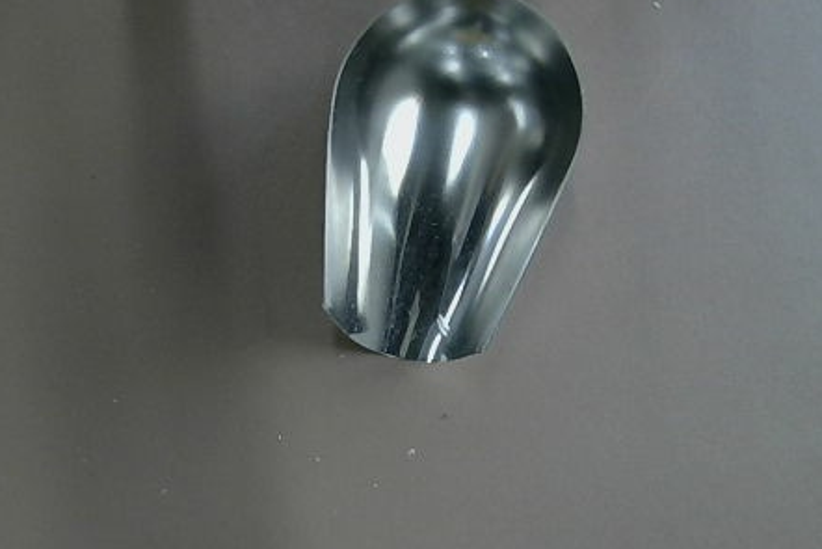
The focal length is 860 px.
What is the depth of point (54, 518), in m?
0.366
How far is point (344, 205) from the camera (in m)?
0.338
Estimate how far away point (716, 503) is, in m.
0.363
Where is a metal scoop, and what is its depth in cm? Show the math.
Location: (454, 123)
Edge pixels: (331, 115), (580, 124)
Size in the image = √((580 − 331)² + (124 − 115)²) = 249 px
True size ≈ 9.5 cm
Depth = focal length × true size / size in the image = 860 × 9.5 / 249 = 32.8 cm
